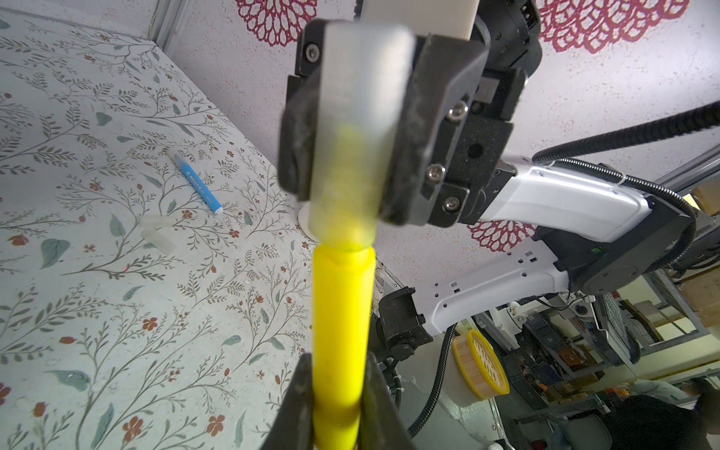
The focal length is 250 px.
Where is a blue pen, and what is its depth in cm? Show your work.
Pixel: (186, 169)
Edges: (172, 151), (221, 213)
Apparent size = √((221 - 172)² + (213 - 151)²) = 79 px
Physical size ≈ 12.5 cm
Distance = focal length × physical size / apparent size = 250 × 12.5 / 79 = 39.6 cm
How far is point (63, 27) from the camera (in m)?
0.415
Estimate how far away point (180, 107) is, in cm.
50.7
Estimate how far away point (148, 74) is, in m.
0.496
